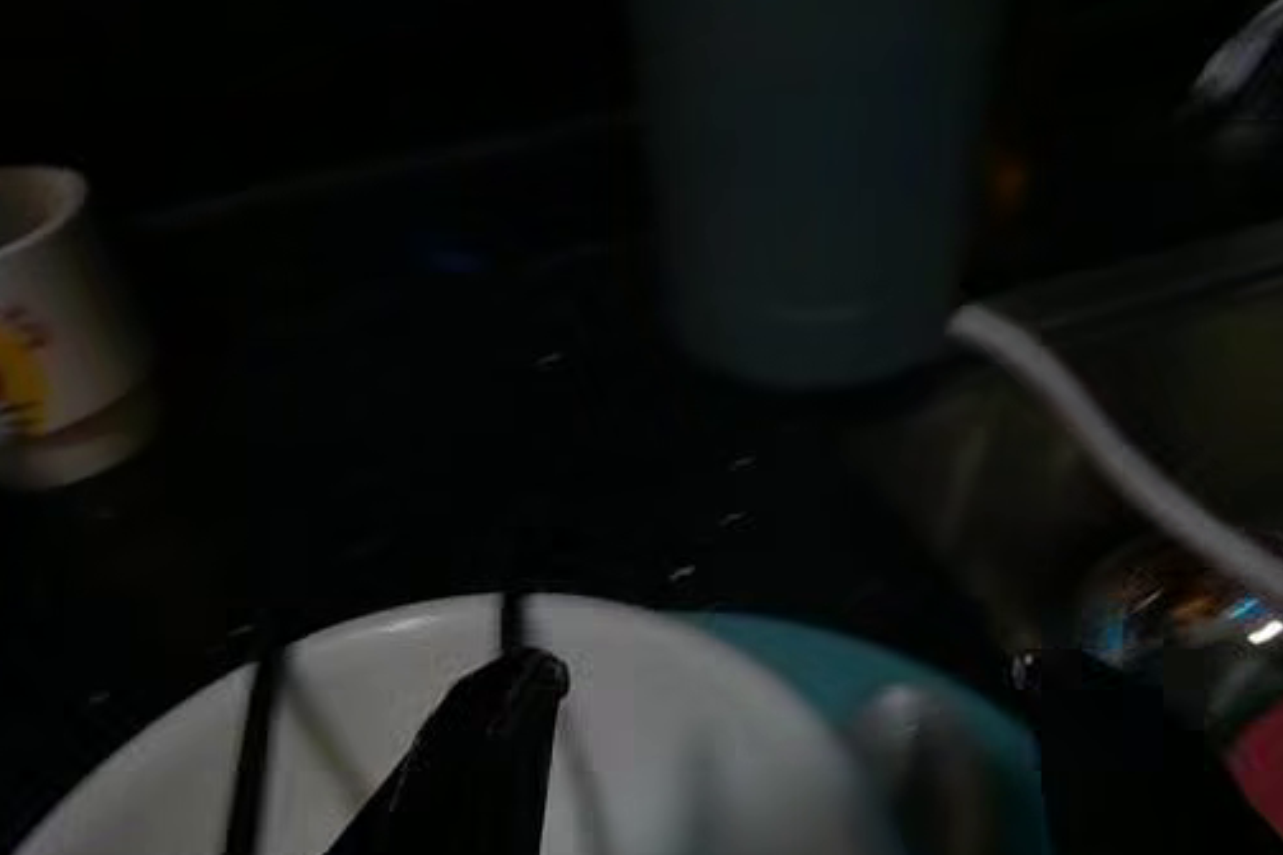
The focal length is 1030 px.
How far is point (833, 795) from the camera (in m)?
0.185
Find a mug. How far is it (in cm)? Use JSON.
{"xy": [1, 326], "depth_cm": 31.8}
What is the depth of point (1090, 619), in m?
0.484
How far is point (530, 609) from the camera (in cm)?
21.1
